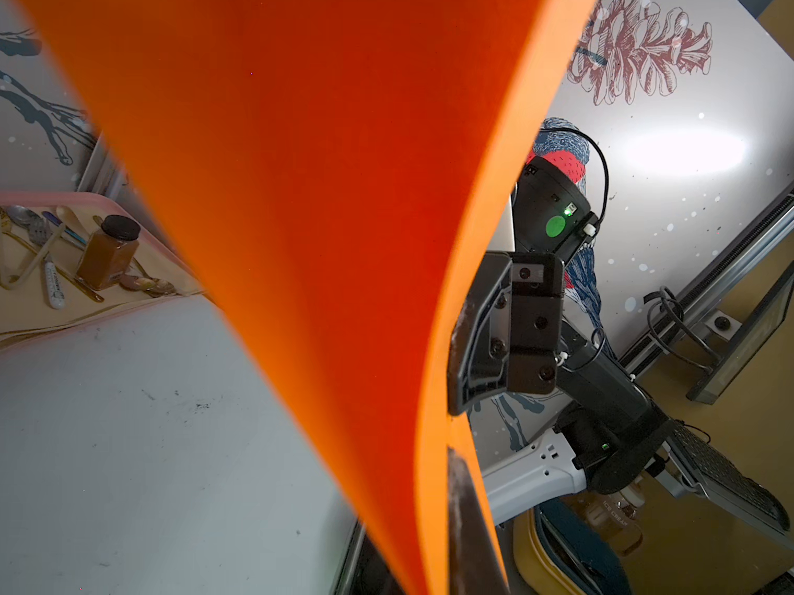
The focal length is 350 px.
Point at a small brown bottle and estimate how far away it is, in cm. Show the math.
Pixel: (114, 244)
Opposite edges: (93, 288), (125, 217)
Apparent size = sqrt((125 - 93)^2 + (288 - 217)^2) = 78 px
True size: about 11.5 cm
Distance = focal length * true size / apparent size = 350 * 11.5 / 78 = 51.6 cm
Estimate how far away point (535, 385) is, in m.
0.187
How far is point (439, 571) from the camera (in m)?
0.062
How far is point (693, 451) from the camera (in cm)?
59.6
